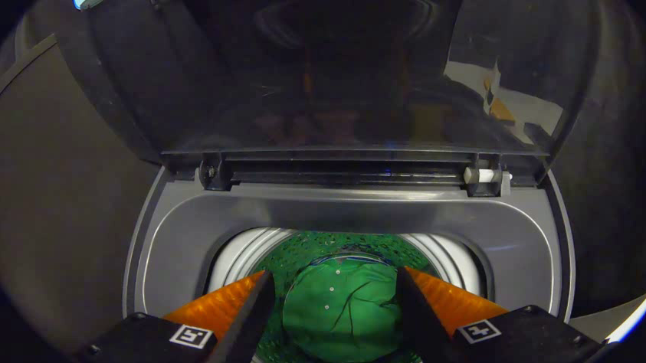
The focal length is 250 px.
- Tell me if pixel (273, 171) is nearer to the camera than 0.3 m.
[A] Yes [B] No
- A
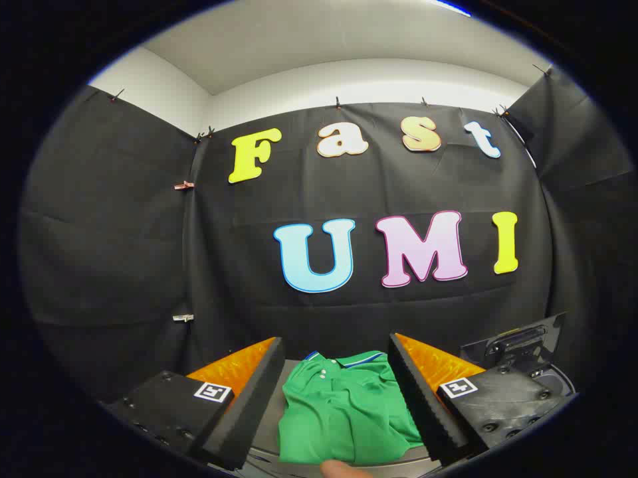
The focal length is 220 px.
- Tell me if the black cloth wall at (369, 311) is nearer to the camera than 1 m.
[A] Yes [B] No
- A
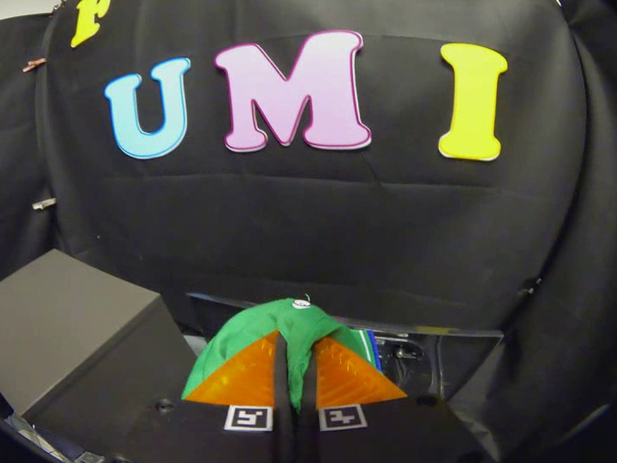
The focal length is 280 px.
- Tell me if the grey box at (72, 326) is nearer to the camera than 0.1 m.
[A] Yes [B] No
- B
